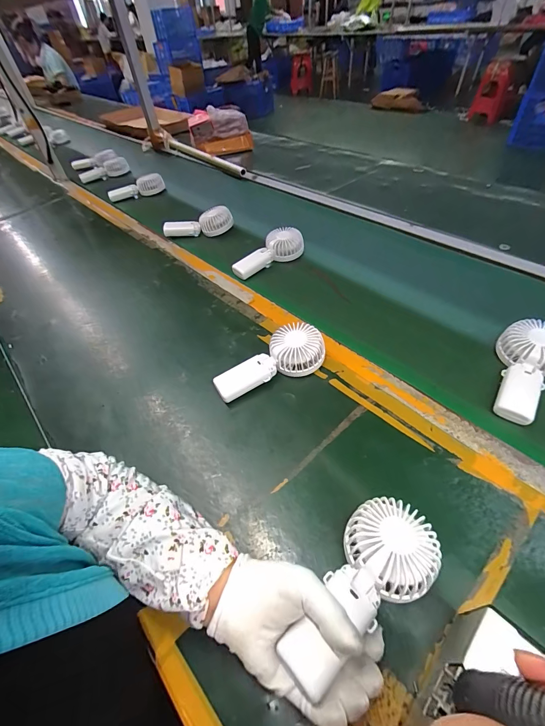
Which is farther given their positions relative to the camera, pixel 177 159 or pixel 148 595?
pixel 177 159

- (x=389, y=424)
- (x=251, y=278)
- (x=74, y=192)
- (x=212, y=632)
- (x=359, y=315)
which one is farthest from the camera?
(x=74, y=192)

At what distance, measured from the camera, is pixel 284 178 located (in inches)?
40.21

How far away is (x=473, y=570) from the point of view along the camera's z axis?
32.8cm

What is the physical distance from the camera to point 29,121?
94.6 cm

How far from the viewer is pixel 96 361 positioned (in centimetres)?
56.3

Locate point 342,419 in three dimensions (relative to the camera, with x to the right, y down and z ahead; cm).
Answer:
(9.9, 8.0, 45.5)

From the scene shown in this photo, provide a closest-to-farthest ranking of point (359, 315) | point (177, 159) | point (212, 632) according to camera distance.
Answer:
point (212, 632) → point (359, 315) → point (177, 159)

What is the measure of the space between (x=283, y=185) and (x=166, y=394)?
80.9 cm

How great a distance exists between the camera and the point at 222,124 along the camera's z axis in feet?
3.940

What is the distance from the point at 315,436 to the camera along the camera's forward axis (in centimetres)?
44.2

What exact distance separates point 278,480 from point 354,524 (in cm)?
11.3

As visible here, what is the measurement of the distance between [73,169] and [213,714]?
4.959ft

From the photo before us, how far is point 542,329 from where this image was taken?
48.0 centimetres

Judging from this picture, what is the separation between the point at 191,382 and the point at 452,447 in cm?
38.9

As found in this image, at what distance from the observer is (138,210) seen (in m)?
1.038

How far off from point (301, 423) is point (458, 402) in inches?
9.24

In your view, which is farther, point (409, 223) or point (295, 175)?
point (295, 175)

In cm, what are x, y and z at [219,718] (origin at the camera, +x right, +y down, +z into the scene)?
(-4.5, 30.6, 27.5)

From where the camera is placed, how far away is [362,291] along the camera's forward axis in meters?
0.643

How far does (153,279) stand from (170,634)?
650mm

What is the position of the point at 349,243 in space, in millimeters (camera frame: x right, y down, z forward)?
(202, -312, 838)

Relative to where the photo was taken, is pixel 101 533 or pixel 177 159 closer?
pixel 101 533
